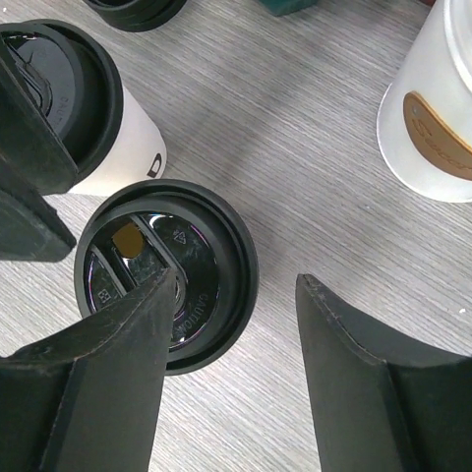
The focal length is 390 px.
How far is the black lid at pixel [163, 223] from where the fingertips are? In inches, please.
1.5 in

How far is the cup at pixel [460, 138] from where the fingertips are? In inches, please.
4.6 in

